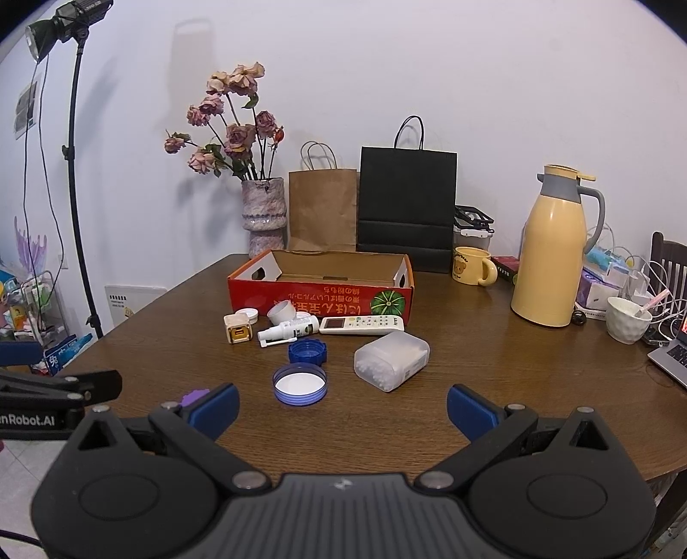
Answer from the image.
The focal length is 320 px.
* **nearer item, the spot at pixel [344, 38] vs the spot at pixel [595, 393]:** spot at pixel [595, 393]
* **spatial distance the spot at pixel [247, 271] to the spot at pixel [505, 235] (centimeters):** 74.3
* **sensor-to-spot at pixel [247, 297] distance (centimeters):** 55.3
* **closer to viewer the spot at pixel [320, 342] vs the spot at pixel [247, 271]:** spot at pixel [320, 342]
